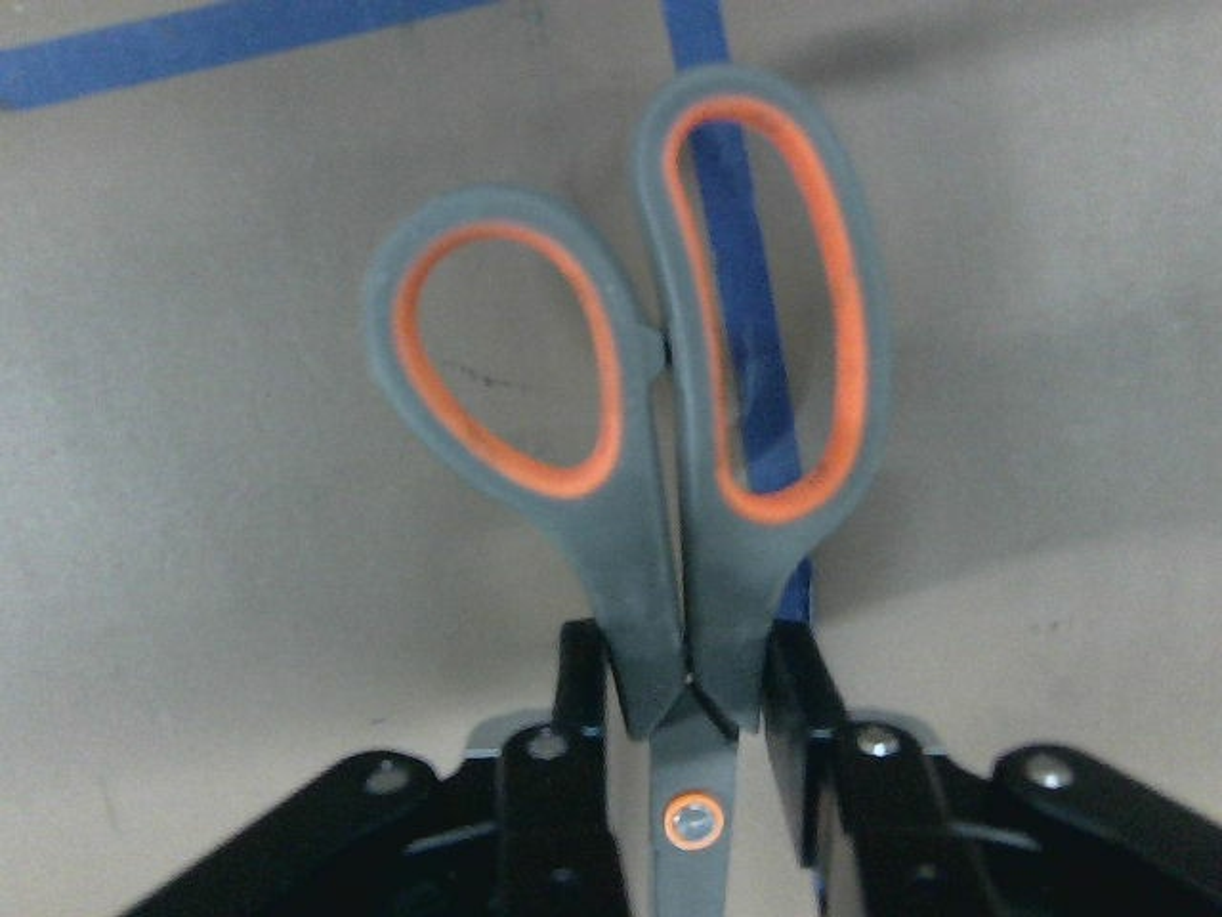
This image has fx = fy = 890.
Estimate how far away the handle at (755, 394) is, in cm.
14.5
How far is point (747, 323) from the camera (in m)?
0.15
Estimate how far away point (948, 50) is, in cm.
13.6
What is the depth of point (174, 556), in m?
0.14
